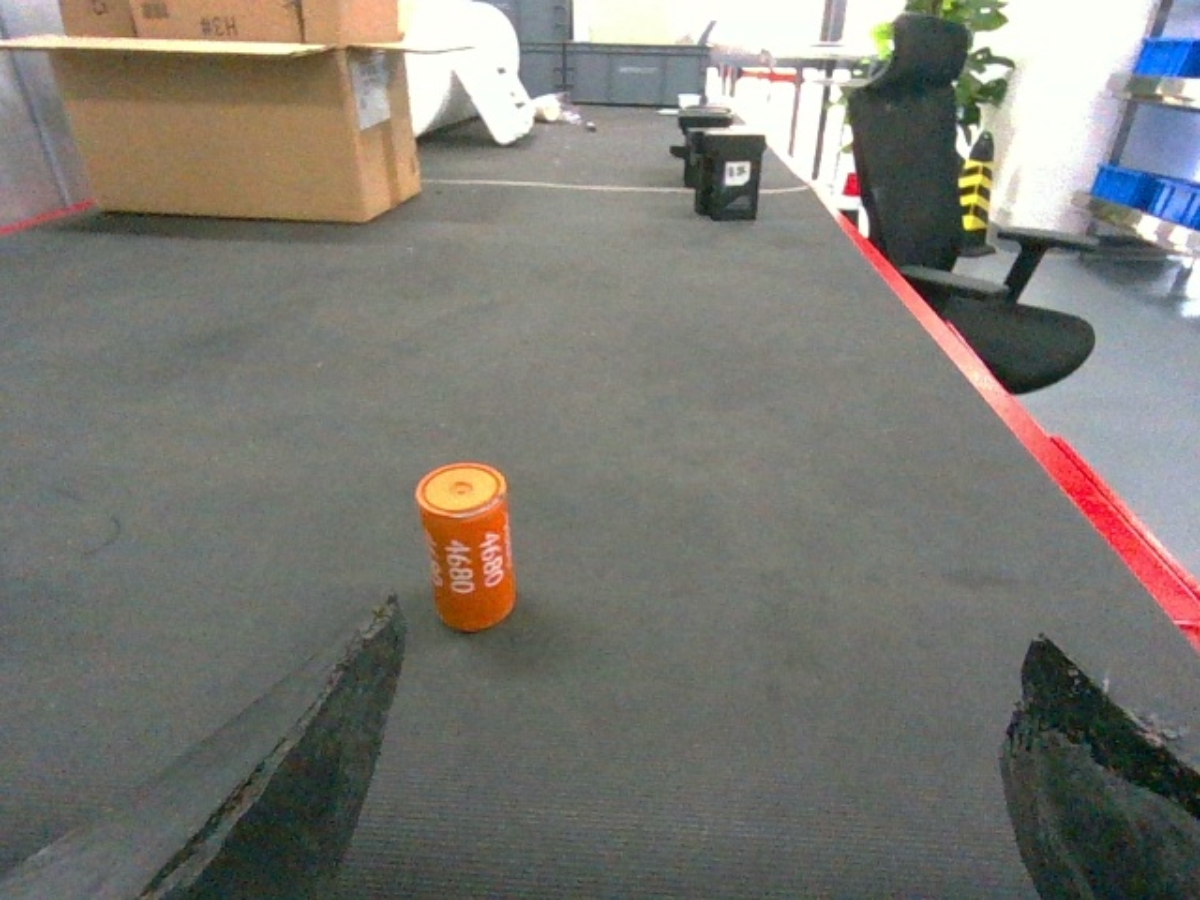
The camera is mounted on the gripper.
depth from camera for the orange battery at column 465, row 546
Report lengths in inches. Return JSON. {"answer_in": 14.8}
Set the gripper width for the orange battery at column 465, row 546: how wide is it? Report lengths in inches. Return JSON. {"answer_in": 1.6}
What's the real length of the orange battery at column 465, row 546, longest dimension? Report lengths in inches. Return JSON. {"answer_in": 3.6}
